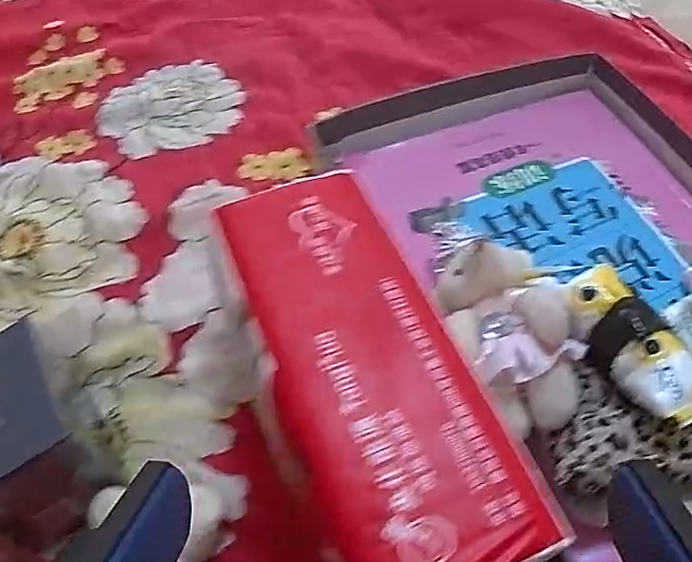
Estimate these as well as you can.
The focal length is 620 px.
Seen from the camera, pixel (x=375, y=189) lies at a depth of 35.9 centimetres.
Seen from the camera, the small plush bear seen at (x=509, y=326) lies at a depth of 26.7 centimetres.
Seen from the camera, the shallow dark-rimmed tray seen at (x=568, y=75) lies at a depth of 40.5 centimetres.
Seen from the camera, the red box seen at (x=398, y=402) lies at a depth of 20.2 centimetres.
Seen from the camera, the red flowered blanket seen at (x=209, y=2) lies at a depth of 50.0 centimetres.
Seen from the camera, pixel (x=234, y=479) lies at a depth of 26.9 centimetres.
